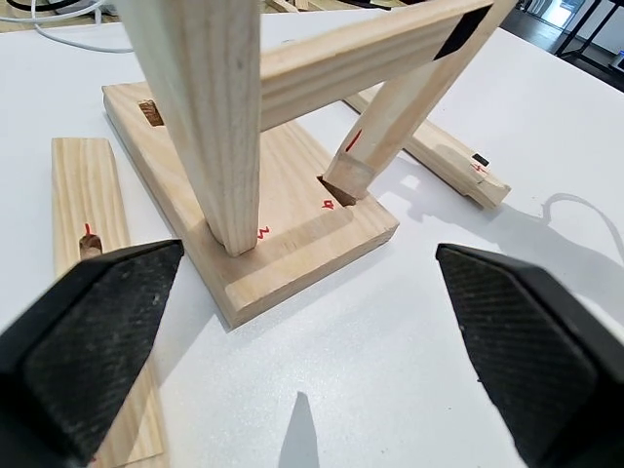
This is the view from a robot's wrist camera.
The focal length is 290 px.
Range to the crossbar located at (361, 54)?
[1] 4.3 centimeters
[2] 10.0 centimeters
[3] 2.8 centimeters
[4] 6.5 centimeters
2

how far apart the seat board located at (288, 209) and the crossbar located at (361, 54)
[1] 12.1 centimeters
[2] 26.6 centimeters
1

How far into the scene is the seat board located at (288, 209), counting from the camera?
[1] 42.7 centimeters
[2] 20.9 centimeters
2

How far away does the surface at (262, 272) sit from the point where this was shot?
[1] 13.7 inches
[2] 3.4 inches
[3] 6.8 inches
3

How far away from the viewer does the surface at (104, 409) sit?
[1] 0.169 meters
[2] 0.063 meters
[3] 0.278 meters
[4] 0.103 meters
2

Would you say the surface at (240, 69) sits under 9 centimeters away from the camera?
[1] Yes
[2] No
1

